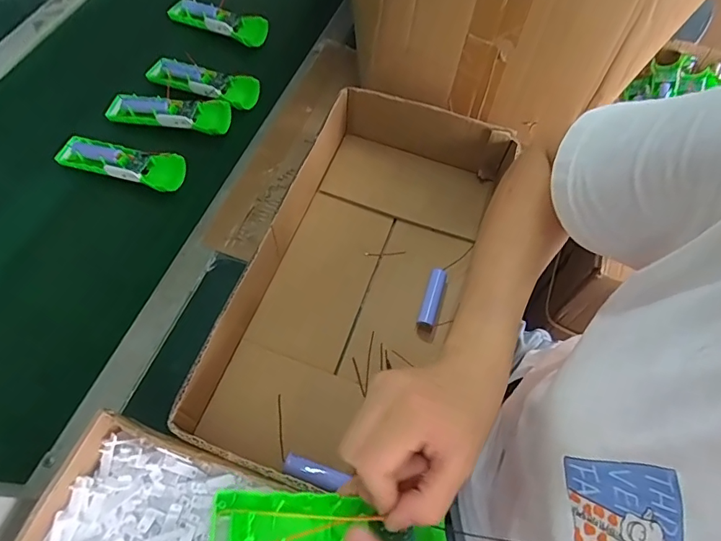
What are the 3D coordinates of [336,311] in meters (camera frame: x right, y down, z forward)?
(-0.026, 0.044, 0.495)

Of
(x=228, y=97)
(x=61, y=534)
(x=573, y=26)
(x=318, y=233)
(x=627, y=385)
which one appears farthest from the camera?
(x=573, y=26)

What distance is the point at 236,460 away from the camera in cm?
35.1

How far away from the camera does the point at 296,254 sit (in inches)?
19.82

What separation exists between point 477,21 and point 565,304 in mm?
656

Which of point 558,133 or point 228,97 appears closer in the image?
point 228,97

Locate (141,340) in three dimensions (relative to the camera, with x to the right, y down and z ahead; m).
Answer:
(-0.224, 0.072, 0.476)

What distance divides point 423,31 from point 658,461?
451 mm

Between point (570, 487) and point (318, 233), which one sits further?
point (318, 233)

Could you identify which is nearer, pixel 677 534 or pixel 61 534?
pixel 677 534

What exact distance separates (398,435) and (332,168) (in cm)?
36.2

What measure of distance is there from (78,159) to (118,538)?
1.392 ft

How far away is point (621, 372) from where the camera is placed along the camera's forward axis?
0.265 meters

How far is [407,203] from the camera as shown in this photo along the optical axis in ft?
1.812

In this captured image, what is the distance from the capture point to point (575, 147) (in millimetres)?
325

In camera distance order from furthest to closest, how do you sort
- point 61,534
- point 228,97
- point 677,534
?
point 228,97 > point 61,534 > point 677,534

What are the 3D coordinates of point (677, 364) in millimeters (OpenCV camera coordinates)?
(162, 48, 238)

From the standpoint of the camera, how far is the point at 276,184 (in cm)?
57.1

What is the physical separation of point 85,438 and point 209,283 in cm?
19.3

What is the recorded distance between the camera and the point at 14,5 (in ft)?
2.293

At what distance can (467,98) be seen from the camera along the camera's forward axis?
55.6 cm

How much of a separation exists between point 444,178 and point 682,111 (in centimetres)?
31.5

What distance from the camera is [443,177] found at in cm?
58.2
